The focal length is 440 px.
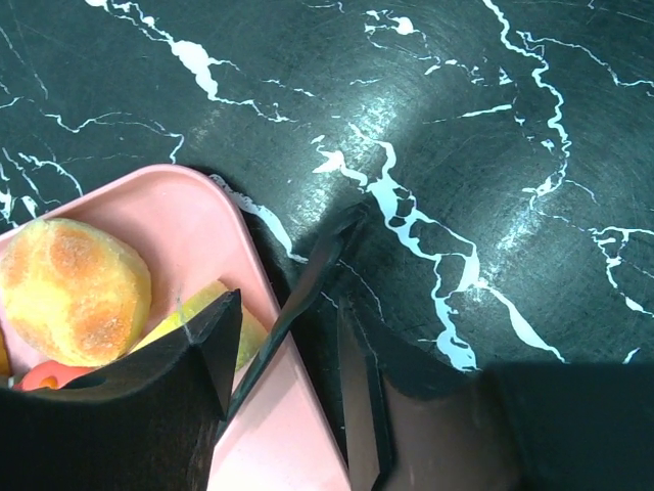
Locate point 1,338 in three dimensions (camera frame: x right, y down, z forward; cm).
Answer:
(-17.1, 4.9, 22.3)

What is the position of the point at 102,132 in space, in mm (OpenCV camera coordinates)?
(-102, -51, 196)

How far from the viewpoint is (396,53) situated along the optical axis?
0.170m

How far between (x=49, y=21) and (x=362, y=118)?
0.477ft

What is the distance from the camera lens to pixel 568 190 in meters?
0.169

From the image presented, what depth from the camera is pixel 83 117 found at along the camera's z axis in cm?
19.6

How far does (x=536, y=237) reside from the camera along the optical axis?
0.573 ft

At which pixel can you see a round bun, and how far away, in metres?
(76, 292), 0.171 metres

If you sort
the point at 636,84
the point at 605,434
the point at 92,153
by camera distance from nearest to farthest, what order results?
the point at 605,434
the point at 636,84
the point at 92,153

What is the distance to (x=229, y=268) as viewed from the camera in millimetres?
193

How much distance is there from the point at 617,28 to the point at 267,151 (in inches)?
5.27

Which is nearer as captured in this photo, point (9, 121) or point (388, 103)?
point (388, 103)

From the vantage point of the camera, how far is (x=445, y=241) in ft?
0.593

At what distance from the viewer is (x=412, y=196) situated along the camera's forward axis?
17.9 centimetres

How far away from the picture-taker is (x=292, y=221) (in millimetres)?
190

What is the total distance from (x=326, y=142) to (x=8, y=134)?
155 mm

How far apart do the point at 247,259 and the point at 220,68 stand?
8.0 cm

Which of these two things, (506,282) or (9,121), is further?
(9,121)
